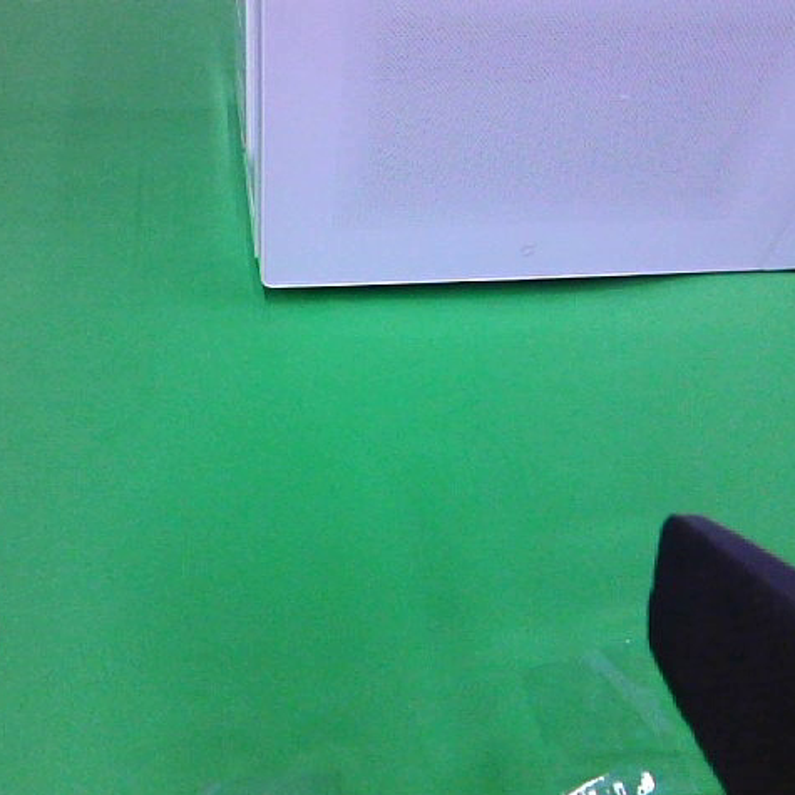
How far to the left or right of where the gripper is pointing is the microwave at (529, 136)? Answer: Right: 4.6 in.
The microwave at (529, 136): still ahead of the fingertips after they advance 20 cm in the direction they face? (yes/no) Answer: Yes.
